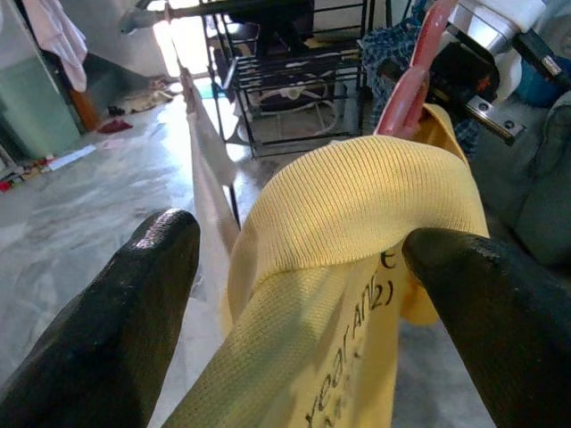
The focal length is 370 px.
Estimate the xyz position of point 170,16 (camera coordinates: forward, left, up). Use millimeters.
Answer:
(571, 187, 310)

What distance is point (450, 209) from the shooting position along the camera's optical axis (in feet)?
0.34

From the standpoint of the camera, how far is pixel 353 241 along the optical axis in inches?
3.67

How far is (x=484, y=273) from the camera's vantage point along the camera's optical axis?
72 millimetres

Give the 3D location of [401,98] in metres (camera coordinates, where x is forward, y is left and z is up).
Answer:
(0.154, -0.048, 0.049)

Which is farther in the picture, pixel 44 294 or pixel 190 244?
pixel 44 294

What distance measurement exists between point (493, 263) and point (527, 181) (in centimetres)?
106.6

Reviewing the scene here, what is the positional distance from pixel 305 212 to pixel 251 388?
43 mm

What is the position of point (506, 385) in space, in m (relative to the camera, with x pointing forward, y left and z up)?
(0.065, -0.039, -0.031)

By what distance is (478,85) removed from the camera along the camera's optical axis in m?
0.24

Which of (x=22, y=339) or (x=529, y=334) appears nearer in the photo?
(x=529, y=334)

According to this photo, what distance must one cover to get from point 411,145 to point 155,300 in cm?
7.3

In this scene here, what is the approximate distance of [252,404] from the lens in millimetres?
75

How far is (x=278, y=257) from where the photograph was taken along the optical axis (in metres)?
0.09

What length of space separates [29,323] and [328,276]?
4.321ft

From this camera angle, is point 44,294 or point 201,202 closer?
point 201,202

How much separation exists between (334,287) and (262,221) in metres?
0.03

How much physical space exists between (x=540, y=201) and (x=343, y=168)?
105.9 cm

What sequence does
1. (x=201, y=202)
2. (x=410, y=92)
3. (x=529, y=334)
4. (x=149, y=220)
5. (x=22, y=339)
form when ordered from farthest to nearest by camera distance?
1. (x=22, y=339)
2. (x=201, y=202)
3. (x=410, y=92)
4. (x=149, y=220)
5. (x=529, y=334)

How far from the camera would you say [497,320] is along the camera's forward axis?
67 millimetres

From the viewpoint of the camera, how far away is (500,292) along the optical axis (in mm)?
67

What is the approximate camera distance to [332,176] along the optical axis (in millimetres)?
94

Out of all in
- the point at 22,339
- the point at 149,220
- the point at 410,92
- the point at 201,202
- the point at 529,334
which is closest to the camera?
the point at 529,334
